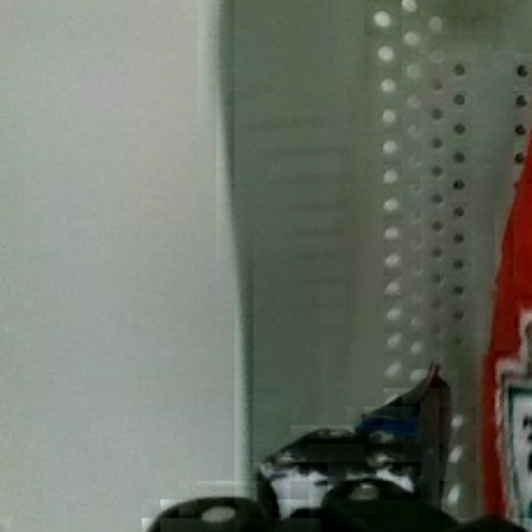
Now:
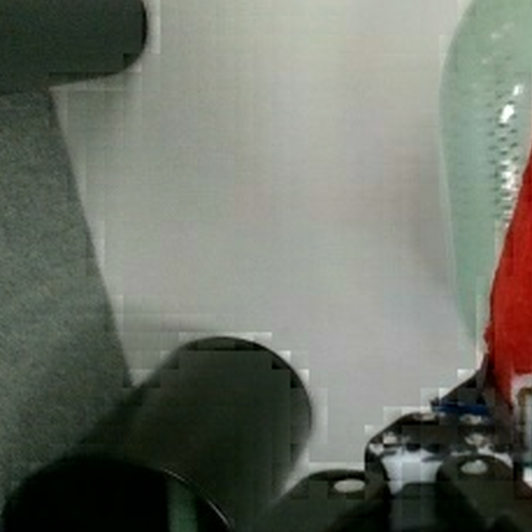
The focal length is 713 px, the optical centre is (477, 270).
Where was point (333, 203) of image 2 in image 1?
out of view
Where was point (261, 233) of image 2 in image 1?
out of view
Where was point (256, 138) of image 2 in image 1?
out of view
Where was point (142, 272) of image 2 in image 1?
out of view
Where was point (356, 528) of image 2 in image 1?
on the gripper
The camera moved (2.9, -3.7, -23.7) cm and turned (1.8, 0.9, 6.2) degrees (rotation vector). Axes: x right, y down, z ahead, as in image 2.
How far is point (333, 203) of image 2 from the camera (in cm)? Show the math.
Same point in image 1: out of view, so can't triangulate
Estimated depth ≈ 38.9 cm
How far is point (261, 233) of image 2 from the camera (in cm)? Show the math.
Same point in image 1: out of view, so can't triangulate
Estimated depth ≈ 39.5 cm
